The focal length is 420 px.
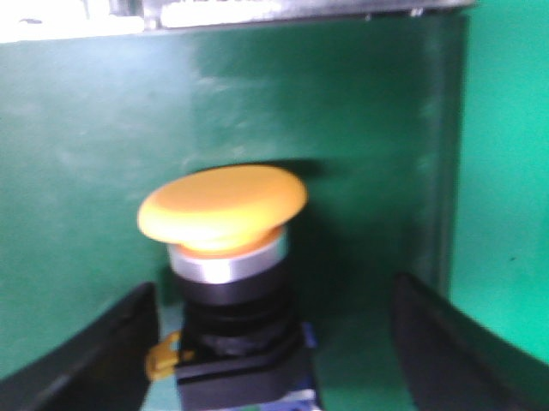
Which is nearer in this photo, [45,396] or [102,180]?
[45,396]

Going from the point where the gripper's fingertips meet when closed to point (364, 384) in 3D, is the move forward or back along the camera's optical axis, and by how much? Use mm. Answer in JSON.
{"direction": "forward", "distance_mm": 19}

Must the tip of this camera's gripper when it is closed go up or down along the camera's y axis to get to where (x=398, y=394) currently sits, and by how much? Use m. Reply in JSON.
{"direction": "down", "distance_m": 0.033}

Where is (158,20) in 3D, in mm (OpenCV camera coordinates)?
(-29, -43, 104)

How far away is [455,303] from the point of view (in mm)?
151

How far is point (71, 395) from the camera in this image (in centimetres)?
6.9

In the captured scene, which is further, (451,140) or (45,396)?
(451,140)

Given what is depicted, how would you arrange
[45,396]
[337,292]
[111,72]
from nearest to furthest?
[45,396] < [111,72] < [337,292]

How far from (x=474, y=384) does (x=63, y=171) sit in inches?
4.16

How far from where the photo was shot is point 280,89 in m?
0.107

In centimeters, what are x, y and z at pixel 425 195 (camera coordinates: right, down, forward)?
(4.2, 0.0, 12.1)

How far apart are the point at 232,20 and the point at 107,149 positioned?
0.046 metres

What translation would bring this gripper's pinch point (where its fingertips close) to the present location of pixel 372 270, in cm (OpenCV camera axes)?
(2.8, -1.0, 0.8)

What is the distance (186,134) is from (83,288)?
0.176ft

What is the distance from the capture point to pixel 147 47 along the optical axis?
10.4 centimetres

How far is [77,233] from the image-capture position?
0.115 metres

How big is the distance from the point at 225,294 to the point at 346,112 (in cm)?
5.6

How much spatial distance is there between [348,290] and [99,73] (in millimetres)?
91

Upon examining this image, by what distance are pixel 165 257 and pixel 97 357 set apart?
1.66 inches

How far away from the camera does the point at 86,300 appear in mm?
121

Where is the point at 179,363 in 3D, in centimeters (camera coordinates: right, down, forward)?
(-2.2, 3.7, 9.5)

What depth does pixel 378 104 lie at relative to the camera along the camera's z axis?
11.1 centimetres

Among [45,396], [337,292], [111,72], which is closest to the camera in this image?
[45,396]

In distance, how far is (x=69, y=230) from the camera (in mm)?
114

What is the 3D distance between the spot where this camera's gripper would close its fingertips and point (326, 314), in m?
0.019

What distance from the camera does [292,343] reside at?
104 mm
